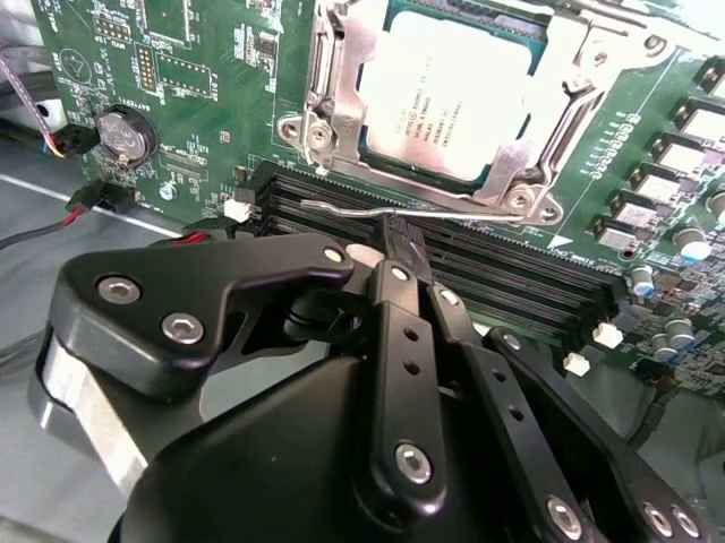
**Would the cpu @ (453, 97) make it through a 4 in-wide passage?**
Yes

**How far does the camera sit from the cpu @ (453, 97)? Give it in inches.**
5

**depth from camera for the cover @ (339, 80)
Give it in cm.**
13

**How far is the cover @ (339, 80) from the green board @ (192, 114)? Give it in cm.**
6

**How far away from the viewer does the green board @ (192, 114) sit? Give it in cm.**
16

